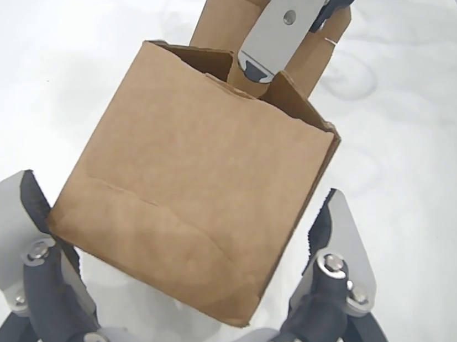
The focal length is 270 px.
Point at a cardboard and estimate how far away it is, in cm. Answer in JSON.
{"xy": [187, 191], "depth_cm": 9.6}
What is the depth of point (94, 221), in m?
0.092
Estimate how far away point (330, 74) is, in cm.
27.0
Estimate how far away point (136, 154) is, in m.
0.097
